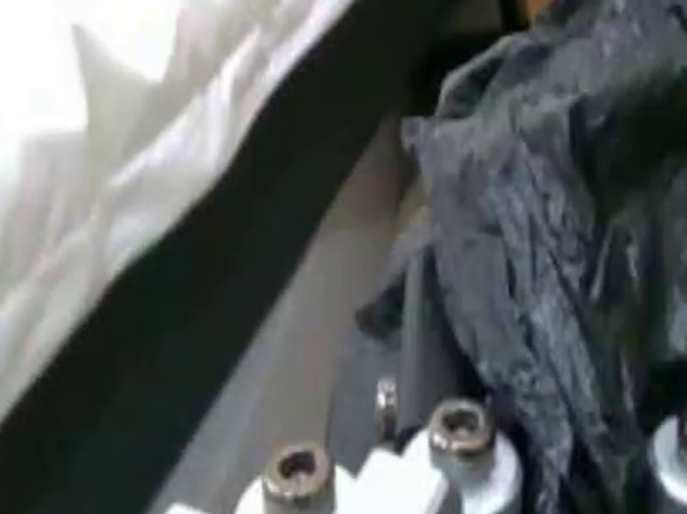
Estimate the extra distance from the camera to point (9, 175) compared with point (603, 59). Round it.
0.22 m
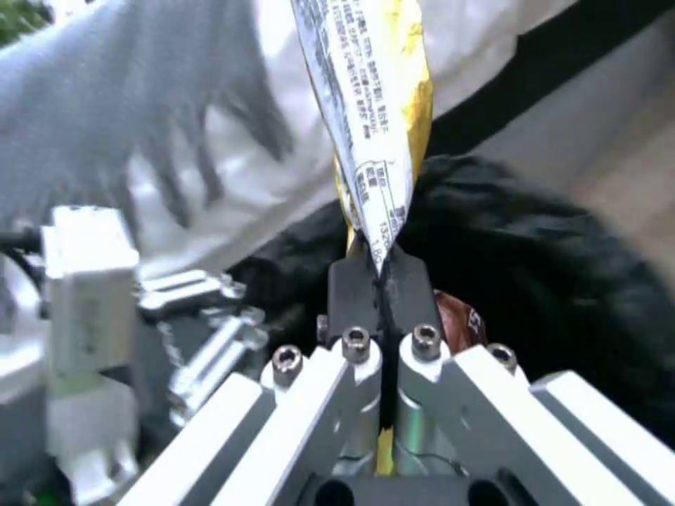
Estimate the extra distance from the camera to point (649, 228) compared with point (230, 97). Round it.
0.22 m
